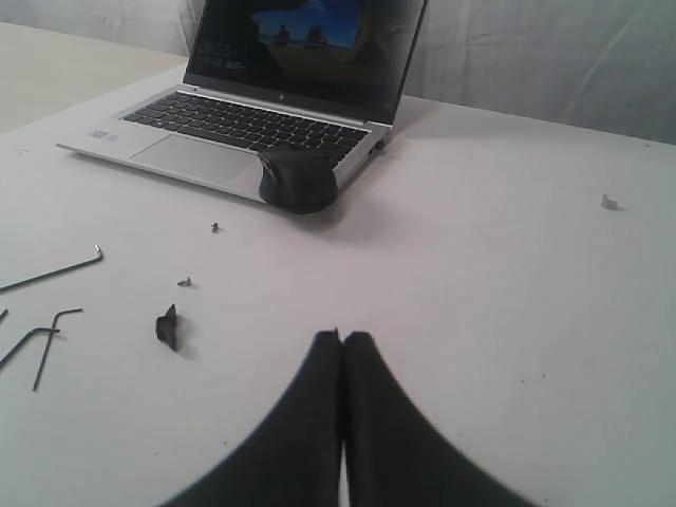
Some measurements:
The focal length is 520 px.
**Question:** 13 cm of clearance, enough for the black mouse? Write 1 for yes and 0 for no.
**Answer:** 1

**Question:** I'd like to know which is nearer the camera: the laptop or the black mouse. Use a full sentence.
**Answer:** Comparing how far the laptop and the black mouse are from the camera, the nearer is the black mouse.

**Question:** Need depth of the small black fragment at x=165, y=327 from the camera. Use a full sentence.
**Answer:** The distance from the camera to the small black fragment at x=165, y=327 comes out to 33.8 cm.

